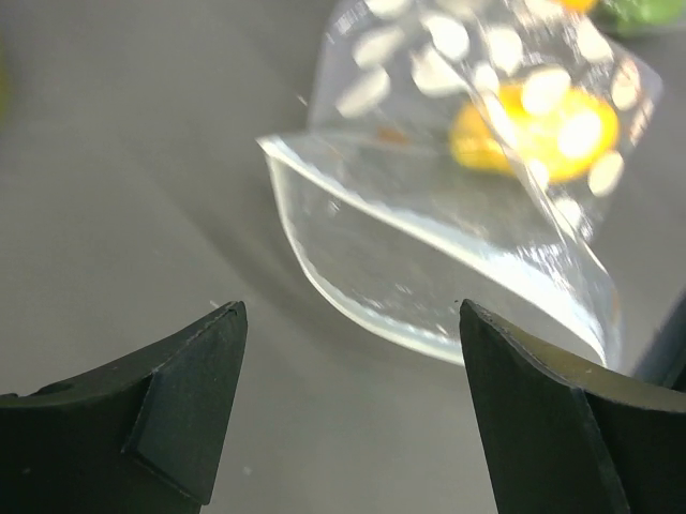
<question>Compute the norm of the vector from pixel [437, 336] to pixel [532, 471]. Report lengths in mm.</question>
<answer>The distance of pixel [437, 336] from pixel [532, 471] is about 184 millimetres.</answer>
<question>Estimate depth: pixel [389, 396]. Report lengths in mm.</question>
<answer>Relative to the camera, pixel [389, 396] sits at a depth of 254 millimetres.</answer>
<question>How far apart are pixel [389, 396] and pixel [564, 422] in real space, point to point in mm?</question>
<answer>The vector from pixel [389, 396] to pixel [564, 422] has a length of 188 millimetres.</answer>
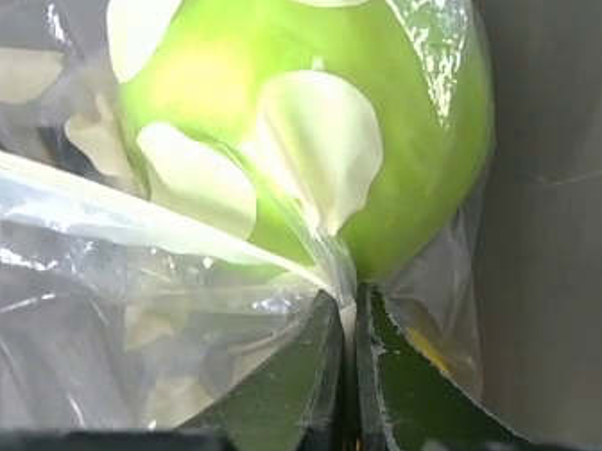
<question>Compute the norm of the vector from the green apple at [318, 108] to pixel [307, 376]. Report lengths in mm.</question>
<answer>The distance of the green apple at [318, 108] from pixel [307, 376] is about 51 millimetres.</answer>
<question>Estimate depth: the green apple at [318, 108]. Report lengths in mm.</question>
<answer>Relative to the camera, the green apple at [318, 108] sits at a depth of 124 millimetres.</answer>
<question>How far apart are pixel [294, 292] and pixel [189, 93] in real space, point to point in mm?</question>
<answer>The vector from pixel [294, 292] to pixel [189, 93] has a length of 42 millimetres.</answer>
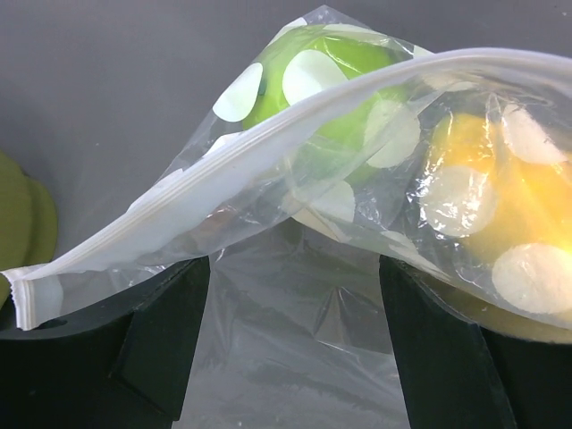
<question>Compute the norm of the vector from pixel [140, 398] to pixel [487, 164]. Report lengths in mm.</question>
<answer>The distance of pixel [140, 398] from pixel [487, 164] is about 137 millimetres.</answer>
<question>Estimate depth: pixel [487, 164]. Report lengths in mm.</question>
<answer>Relative to the camera, pixel [487, 164] sits at a depth of 132 millimetres.</answer>
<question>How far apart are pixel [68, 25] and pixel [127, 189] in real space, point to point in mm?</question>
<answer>The vector from pixel [68, 25] to pixel [127, 189] has a length of 167 millimetres.</answer>
